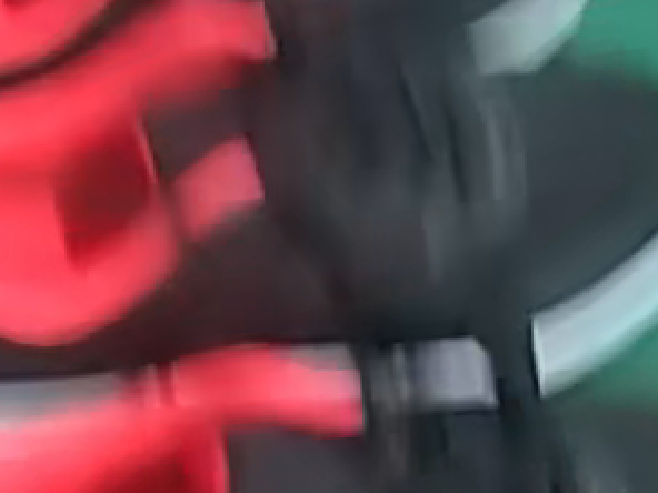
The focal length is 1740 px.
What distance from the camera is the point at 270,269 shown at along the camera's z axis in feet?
1.477

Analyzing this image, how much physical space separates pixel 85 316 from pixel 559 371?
146 millimetres

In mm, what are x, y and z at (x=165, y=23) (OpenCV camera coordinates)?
(-45, -62, 476)

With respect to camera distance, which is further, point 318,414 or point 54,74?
point 54,74

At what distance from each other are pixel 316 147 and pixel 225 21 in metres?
0.044

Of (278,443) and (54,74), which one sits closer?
(278,443)

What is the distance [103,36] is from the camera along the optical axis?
0.489 metres

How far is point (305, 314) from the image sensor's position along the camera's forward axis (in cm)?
45.6

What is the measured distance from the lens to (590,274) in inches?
20.27

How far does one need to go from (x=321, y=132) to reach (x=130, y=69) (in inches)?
2.26

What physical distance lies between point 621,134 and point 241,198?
140 mm

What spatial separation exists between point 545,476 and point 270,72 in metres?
0.134

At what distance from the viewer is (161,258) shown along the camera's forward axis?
45.0cm

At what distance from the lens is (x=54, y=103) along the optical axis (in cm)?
48.6

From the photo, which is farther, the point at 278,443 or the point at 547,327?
the point at 547,327

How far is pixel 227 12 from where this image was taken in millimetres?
475

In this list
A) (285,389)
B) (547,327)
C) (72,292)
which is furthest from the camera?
(547,327)

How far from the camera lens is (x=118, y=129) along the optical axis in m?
0.479

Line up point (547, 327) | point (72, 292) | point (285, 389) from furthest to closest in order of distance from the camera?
point (547, 327)
point (72, 292)
point (285, 389)

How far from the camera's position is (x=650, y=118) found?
1.756 feet

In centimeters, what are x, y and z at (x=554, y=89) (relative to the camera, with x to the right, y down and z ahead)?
(7.0, -4.9, 54.6)

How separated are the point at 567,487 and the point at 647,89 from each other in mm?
162

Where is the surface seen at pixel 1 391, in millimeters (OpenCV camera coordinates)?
(-93, 41, 488)
